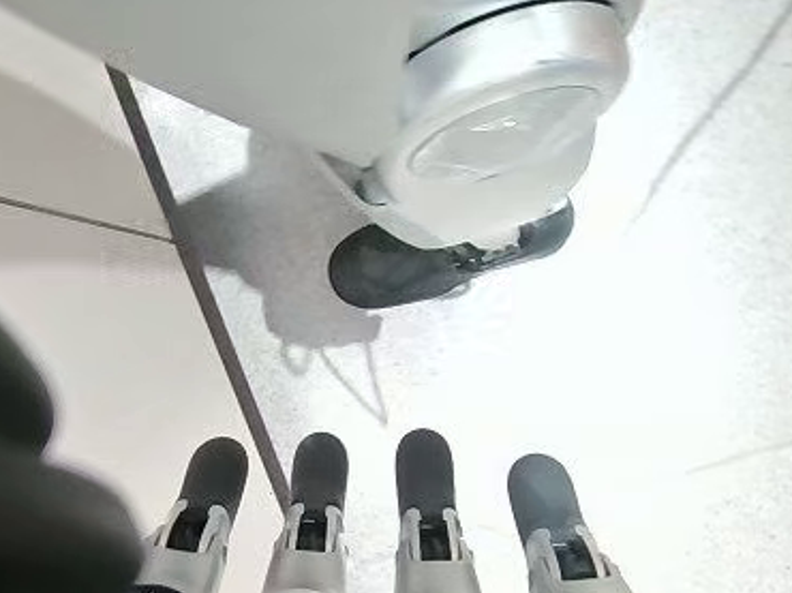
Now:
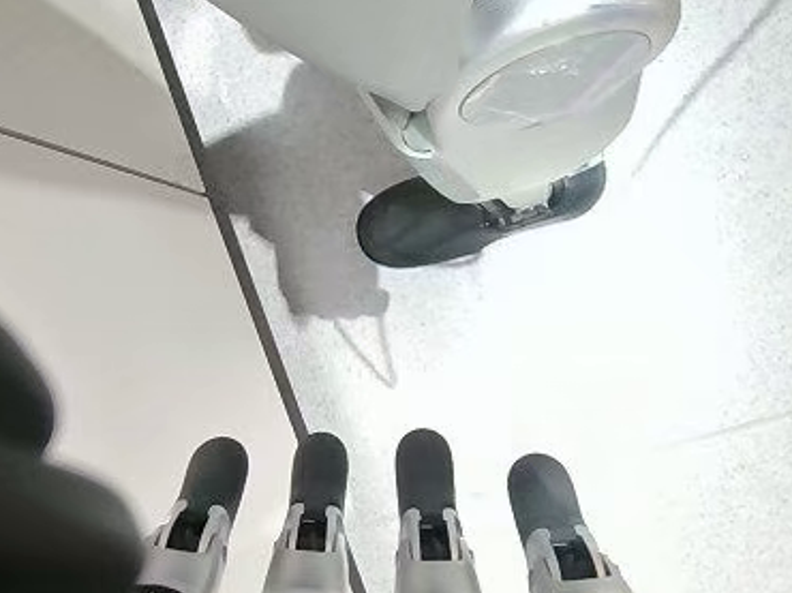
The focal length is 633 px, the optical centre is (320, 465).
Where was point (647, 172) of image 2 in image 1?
[615, 211]
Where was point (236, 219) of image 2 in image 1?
[208, 265]
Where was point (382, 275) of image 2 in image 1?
[354, 314]
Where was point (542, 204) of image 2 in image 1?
[513, 244]
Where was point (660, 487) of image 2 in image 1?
[644, 524]
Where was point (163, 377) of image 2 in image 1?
[124, 427]
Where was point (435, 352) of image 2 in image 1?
[411, 392]
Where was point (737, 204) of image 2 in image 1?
[706, 240]
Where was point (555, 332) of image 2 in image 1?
[531, 370]
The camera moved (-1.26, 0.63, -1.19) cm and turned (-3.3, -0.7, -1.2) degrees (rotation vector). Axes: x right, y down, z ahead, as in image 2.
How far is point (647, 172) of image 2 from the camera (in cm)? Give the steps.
Same point in image 1: (615, 211)
Lens distortion: small
Without the rotation = (615, 211) rotated by (3.3, 0.7, 1.2) degrees = (638, 173)
Disparity in x = 638 − 647 = -9 px, too small to triangulate
Depth ≈ 47.5 cm
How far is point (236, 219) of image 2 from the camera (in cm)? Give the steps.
Same point in image 1: (208, 265)
Lens distortion: small
Without the rotation = (208, 265) rotated by (3.3, 0.7, 1.2) degrees = (218, 222)
Disparity in x = 218 − 236 = -18 px
Pixels from centre = 218 − 320 = -102 px
Depth = (focal length × move right − pixels from centre × move ahead) ÷ disparity = (633 × (-1.26) − (-102) × (-1.19)) ÷ (-18) = (-797.58 − 121.38) ÷ (-18) = -918.96 ÷ (-18) = 51.1 cm
